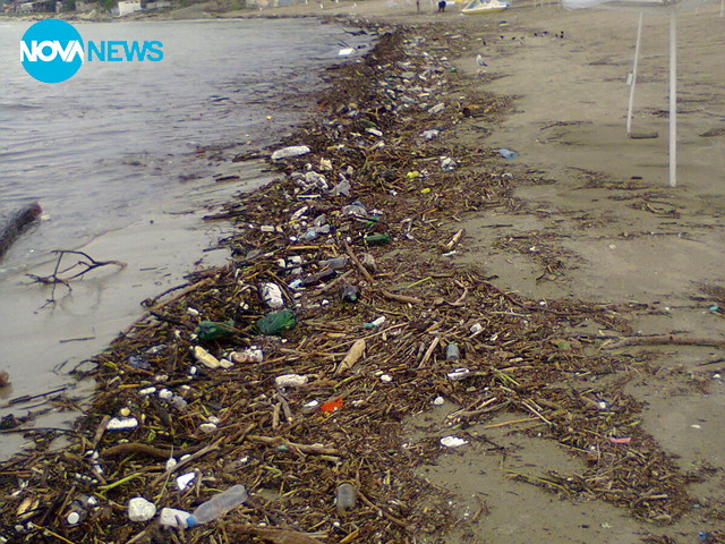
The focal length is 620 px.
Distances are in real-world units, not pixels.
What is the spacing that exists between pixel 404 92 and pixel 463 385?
945 centimetres

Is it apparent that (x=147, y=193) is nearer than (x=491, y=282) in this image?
No

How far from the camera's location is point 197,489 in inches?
104

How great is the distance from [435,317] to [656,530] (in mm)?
1781

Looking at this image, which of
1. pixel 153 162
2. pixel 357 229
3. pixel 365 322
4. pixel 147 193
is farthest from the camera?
pixel 153 162

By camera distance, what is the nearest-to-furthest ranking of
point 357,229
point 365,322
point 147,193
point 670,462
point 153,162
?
point 670,462, point 365,322, point 357,229, point 147,193, point 153,162

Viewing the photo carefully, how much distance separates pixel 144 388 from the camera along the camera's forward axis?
11.1ft

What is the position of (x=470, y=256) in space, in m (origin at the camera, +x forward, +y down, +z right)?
(4.56, -0.11, 0.80)

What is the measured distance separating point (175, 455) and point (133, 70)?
19.3 metres

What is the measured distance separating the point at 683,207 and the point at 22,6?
266ft

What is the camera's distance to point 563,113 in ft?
27.3

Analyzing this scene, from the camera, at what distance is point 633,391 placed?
295cm

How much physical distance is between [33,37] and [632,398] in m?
36.9

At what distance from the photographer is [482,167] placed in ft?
21.9

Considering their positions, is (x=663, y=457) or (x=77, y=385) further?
(x=77, y=385)

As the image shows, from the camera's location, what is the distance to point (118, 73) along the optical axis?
19.1m

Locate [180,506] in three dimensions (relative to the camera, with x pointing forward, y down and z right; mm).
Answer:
(2572, 976, -758)

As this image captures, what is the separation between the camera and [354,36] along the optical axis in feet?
82.0

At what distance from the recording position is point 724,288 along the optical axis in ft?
12.4

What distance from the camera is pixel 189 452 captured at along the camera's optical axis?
9.57 feet

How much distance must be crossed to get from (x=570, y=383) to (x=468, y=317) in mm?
812

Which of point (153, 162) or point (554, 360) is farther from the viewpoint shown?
point (153, 162)

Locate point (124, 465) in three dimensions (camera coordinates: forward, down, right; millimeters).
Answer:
(2859, 896, -1106)
